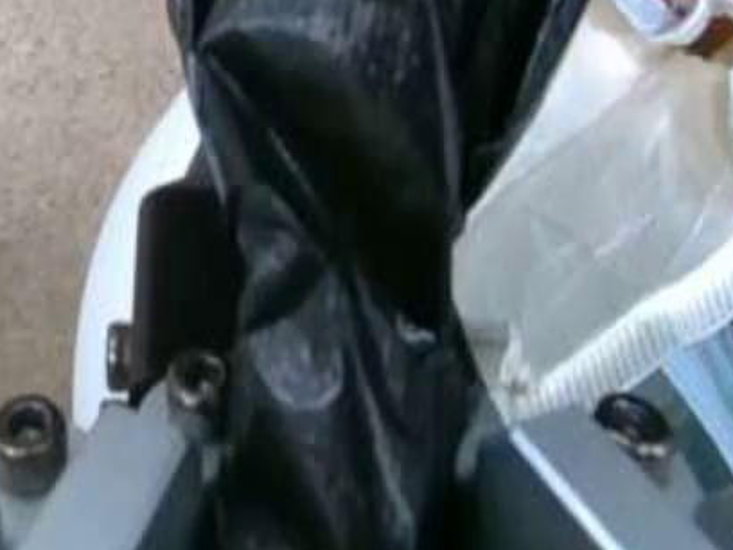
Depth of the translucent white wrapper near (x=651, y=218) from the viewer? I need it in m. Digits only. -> 0.177
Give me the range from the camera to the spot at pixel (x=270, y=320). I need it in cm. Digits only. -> 9.1
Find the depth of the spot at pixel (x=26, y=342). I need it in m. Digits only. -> 0.481
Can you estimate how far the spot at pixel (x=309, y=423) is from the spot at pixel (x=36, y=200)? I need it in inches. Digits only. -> 18.7
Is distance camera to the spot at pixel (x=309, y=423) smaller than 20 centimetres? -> yes
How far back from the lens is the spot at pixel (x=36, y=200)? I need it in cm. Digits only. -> 51.8
